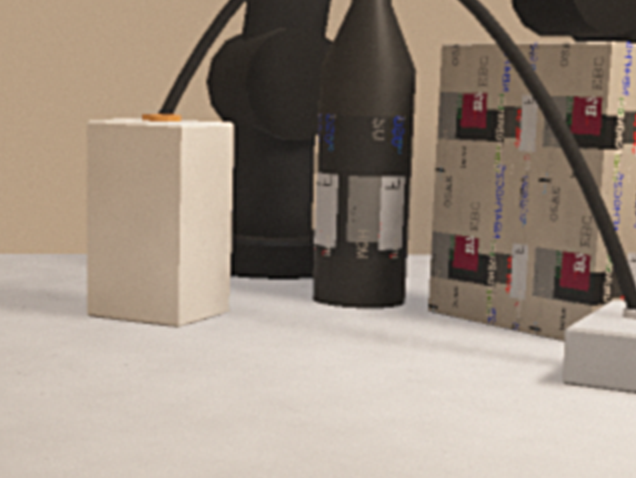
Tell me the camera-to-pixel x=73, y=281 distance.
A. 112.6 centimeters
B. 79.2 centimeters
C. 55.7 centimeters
A
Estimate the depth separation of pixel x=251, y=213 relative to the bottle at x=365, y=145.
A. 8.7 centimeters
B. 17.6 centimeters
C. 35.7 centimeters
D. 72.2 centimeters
B
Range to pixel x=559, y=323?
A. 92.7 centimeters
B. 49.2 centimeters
A
